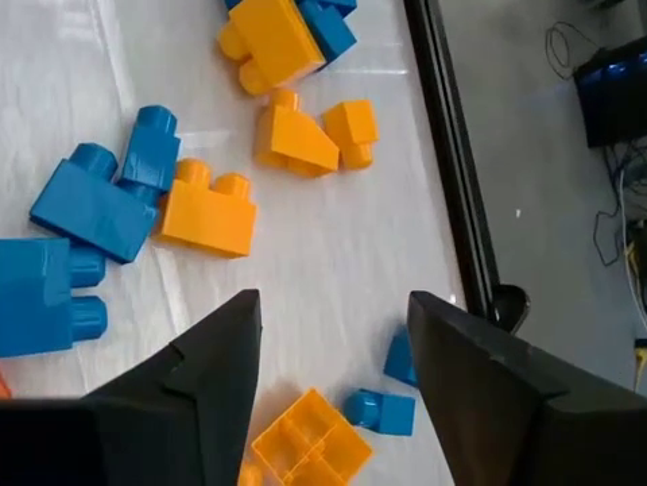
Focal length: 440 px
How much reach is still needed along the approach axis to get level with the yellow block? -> roughly 152 millimetres
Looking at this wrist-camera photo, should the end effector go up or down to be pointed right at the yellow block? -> down
